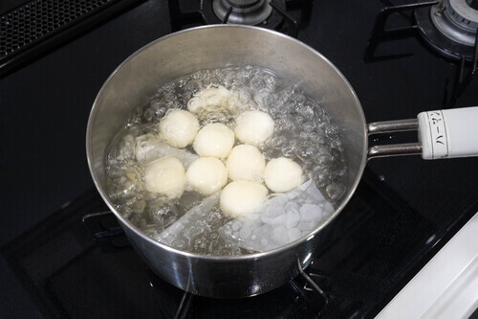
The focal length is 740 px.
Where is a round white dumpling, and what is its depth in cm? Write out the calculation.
Pixel: (242, 197)
Endpoints: (221, 205), (267, 190)
Size in pixels = √((267 - 221)² + (205 - 190)²) = 48 px
Actual size ≈ 3.4 cm
Distance = focal length · actual size / size in pixels = 740 · 3.4 / 48 = 52.4 cm
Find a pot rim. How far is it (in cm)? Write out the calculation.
Pixel: (243, 256)
Endpoints: (86, 150), (365, 154)
Size in pixels = √((365 - 86)² + (154 - 150)²) = 279 px
Actual size ≈ 17.0 cm
Distance = focal length · actual size / size in pixels = 740 · 17.0 / 279 = 45.1 cm
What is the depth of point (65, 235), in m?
0.537
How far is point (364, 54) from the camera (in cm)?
61.5
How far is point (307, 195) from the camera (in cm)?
52.2
